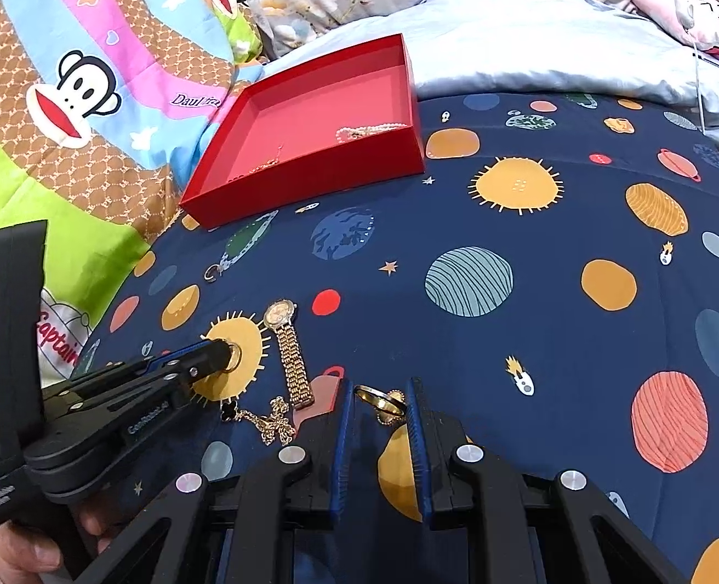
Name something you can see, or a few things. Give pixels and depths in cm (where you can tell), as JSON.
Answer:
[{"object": "colourful monkey-print quilt", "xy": [50, 102]}, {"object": "pink pillow", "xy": [708, 19]}, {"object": "pale blue blanket", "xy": [570, 53], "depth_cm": 32.1}, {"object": "gold earring", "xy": [381, 401], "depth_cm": 11.8}, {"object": "gold chain", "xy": [269, 423]}]

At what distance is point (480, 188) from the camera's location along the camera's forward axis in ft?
0.748

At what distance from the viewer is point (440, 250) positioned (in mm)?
203

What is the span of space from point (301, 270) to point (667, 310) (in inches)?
9.13

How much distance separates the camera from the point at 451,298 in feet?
0.585

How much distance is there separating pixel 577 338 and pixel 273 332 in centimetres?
17.4

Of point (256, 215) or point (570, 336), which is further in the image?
point (256, 215)

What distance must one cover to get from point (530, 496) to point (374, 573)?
88 millimetres

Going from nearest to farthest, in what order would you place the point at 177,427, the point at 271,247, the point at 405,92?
the point at 177,427
the point at 271,247
the point at 405,92

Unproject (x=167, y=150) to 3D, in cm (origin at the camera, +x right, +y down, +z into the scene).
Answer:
(-30.1, -22.1, 43.5)

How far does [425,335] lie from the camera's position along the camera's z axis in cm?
17.1

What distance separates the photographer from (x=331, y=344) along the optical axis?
18.8cm

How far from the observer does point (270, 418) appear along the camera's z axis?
6.67 inches

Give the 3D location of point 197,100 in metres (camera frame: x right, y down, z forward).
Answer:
(-0.326, -0.381, 0.540)

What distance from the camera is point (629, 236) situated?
0.159 m

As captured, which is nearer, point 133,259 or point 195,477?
point 195,477

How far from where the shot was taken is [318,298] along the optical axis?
213mm

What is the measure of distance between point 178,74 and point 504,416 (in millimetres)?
817
